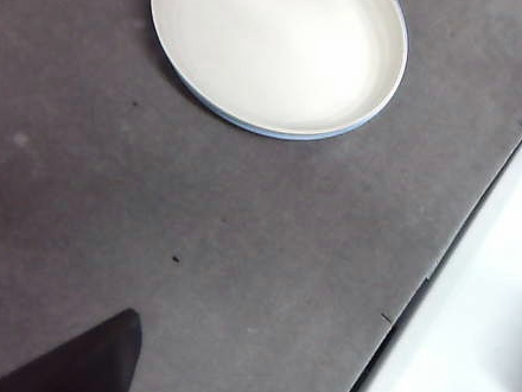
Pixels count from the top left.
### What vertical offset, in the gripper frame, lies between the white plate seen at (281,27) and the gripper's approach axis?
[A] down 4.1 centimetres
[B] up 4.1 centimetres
[B]

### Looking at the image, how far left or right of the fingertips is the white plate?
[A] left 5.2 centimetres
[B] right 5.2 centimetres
[A]

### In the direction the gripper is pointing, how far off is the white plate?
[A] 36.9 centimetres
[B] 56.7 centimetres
[A]

